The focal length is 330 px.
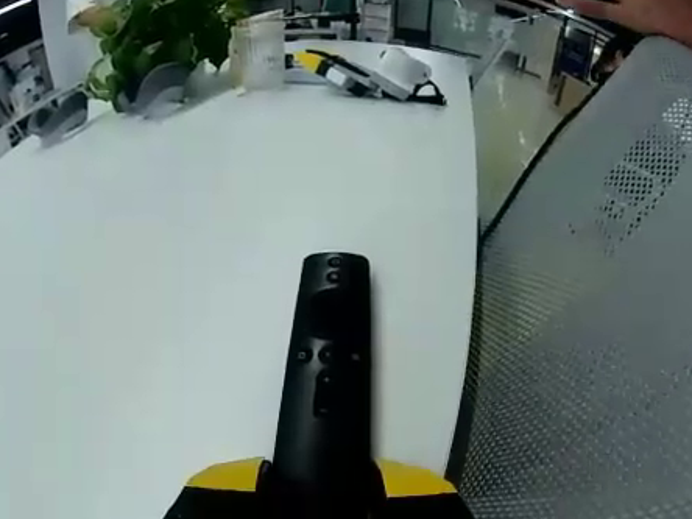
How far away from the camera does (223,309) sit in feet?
0.559

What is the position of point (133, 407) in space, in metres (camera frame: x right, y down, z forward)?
(-0.104, 0.071, 0.125)

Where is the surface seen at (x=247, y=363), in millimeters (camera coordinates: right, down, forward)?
(-47, 50, 148)

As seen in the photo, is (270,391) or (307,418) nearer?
(307,418)

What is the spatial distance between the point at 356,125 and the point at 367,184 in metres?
0.139

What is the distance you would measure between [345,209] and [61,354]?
0.218m

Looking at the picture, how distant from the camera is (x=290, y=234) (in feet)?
0.708

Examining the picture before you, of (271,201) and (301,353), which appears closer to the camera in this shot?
(301,353)

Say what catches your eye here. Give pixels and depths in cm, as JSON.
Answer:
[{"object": "slim black remote control", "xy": [324, 395], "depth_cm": 11.0}, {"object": "white tabletop", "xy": [119, 284], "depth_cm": 18.1}]

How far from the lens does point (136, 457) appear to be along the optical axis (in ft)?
0.352

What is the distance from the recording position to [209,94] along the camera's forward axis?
51.4 centimetres

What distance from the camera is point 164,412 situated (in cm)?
12.6

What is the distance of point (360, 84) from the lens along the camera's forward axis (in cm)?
44.6

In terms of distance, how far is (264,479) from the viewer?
3.18 inches

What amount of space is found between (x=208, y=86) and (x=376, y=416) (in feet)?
2.123

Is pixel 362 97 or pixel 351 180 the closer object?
pixel 351 180

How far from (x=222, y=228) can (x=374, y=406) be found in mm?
159

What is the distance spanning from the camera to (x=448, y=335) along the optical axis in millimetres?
159
